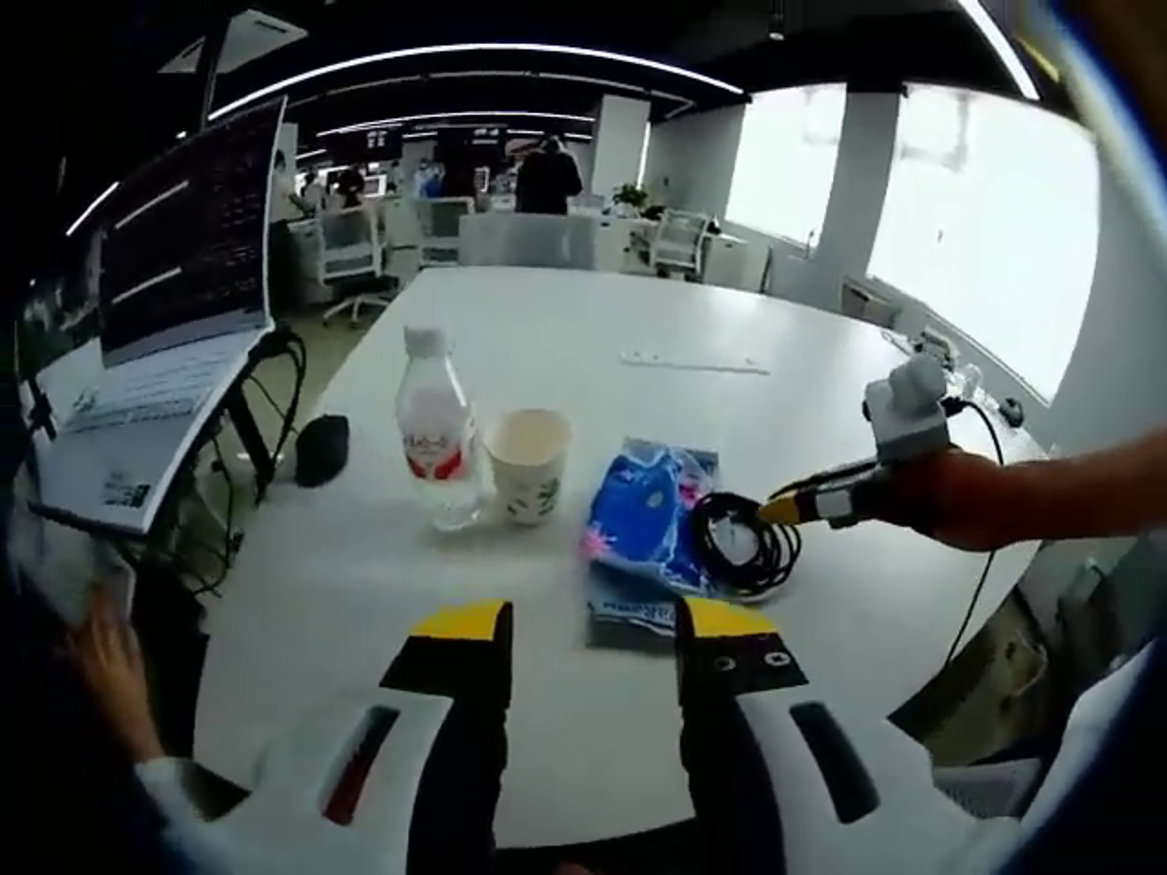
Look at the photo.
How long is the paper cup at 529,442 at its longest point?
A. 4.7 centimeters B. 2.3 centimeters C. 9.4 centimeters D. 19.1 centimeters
C.
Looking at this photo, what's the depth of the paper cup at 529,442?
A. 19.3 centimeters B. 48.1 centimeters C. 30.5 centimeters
C.
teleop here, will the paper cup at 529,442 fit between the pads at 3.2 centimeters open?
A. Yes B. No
B.
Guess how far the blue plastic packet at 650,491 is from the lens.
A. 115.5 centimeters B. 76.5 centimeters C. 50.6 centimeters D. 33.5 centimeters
D.
